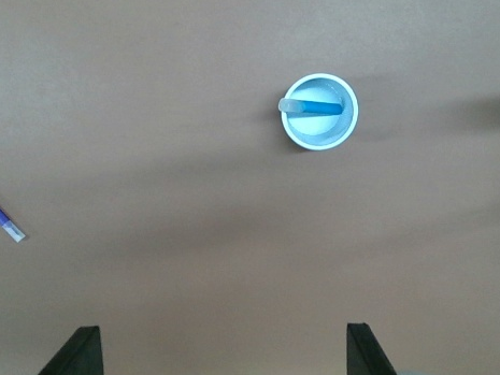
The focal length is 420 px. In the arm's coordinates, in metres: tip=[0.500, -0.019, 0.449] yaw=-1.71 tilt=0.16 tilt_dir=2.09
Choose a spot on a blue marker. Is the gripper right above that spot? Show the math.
Blue marker: pixel (314, 109)
Where the gripper would land: (279, 155)
Gap right in the image ≈ 0.046 m
Gap up in the image ≈ 0.069 m
Image right, in the arm's axes = (cos(yaw), sin(yaw)) = (cos(-1.71), sin(-1.71)) = (-0.139, -0.990)
Image up, in the arm's axes = (-sin(yaw), cos(yaw)) = (0.990, -0.139)
Move = gap right · image right + gap up · image up = 0.046 · (-0.139, -0.990) + 0.069 · (0.990, -0.139) = (0.062, -0.055) m
New position = tip + move = (0.500, -0.019) + (0.062, -0.055) = (0.562, -0.074) m
Distance to move = √(0.062² + (-0.055)²) = 0.083 m
Lined up (within 0.02 m)? 0.083 ≥ 0.02, so no
